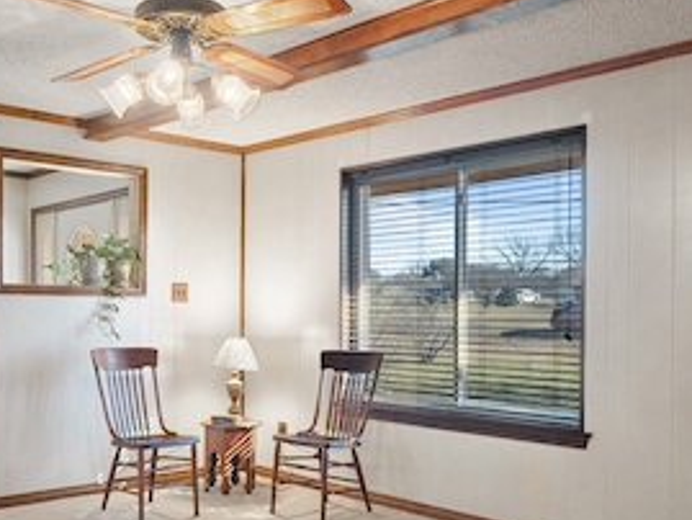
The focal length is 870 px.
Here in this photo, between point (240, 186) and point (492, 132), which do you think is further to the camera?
point (240, 186)

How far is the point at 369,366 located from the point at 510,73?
1.75m

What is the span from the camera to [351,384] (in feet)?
16.5

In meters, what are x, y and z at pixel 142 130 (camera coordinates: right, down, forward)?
(-1.21, -0.76, 5.10)

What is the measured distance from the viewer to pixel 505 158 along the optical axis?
4.71 metres

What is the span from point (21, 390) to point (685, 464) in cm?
358

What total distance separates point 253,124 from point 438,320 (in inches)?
66.3

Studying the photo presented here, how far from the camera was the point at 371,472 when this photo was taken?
515 centimetres

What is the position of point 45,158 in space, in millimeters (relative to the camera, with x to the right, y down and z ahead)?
(-1819, -605, 5151)

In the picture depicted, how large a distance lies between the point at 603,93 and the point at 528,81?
393 mm

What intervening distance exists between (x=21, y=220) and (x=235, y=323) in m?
2.69

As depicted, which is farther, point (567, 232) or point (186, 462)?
point (186, 462)

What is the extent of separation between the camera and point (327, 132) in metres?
5.55

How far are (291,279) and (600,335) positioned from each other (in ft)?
7.20

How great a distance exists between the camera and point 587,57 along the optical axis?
13.7 feet

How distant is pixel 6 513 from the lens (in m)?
4.63

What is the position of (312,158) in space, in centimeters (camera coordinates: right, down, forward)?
(-23, -64, 567)

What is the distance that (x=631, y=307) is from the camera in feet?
13.5

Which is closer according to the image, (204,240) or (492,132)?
(492,132)

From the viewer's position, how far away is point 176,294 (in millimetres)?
5723

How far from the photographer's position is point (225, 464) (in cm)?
526
